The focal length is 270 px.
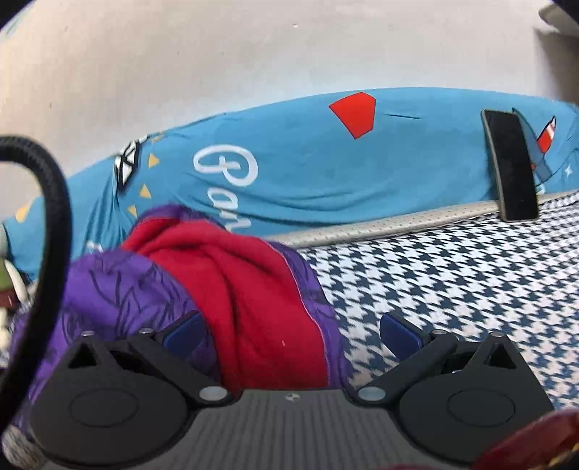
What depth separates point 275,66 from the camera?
1.087 ft

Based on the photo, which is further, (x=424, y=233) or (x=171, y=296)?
(x=424, y=233)

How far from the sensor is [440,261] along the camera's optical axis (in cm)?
25.1

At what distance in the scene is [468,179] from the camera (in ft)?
0.980

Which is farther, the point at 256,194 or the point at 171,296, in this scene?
the point at 256,194

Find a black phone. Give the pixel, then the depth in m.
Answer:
(510, 166), 0.265 m

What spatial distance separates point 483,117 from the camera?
0.268m

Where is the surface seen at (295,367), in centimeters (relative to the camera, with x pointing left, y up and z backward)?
(-0.2, -7.8, -16.8)

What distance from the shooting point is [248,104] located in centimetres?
36.4

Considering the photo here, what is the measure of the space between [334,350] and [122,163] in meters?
0.372

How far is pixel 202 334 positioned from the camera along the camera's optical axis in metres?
0.124

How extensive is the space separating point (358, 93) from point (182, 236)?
0.270 m

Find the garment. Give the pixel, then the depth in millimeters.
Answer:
(119, 289), 147 millimeters

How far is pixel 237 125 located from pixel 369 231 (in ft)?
0.680

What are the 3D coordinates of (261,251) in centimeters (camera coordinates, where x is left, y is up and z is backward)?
(2.4, -0.1, -20.7)

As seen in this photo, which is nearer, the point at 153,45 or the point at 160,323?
the point at 160,323

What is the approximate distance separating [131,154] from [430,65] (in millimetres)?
476

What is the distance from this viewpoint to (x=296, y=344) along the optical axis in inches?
6.91

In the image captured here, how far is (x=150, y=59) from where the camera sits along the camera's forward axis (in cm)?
30.9
